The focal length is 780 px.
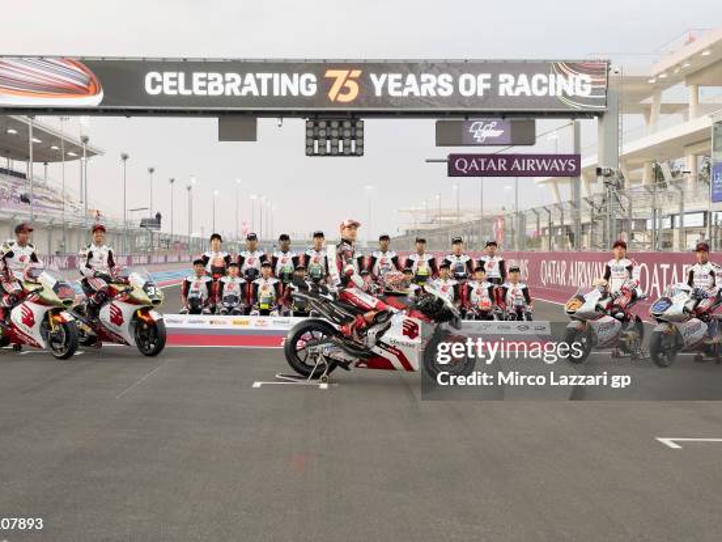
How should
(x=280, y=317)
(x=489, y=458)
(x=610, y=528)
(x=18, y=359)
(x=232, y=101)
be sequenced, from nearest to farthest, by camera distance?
(x=610, y=528)
(x=489, y=458)
(x=18, y=359)
(x=280, y=317)
(x=232, y=101)

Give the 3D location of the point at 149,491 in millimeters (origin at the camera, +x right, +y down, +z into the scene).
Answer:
(-1340, 1398, 4941)

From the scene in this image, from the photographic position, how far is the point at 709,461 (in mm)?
5852

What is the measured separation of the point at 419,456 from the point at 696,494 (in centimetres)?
193

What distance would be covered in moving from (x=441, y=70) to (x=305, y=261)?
11.7m

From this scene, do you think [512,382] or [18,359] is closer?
[512,382]

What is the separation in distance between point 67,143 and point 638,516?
6973cm

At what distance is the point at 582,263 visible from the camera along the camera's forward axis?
22.7m

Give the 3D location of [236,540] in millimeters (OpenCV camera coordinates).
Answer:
(-660, 1421, 4123)

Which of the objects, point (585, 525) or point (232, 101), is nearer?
point (585, 525)

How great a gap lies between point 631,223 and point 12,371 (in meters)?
14.8

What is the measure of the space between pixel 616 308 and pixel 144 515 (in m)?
8.22

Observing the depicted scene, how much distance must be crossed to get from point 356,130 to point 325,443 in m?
19.5

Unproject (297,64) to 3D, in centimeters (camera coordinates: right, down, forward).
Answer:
(-200, -648, 2455)

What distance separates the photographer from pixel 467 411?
772 cm

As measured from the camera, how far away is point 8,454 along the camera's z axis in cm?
585

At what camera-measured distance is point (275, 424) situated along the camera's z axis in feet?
23.0

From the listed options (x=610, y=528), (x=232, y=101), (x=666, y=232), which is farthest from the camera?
(x=232, y=101)

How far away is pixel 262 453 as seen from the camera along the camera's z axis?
5950 millimetres

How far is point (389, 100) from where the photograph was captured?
24.7 m

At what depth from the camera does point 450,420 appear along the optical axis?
7.26 meters

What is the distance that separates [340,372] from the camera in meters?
10.3

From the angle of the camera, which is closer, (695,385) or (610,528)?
(610,528)
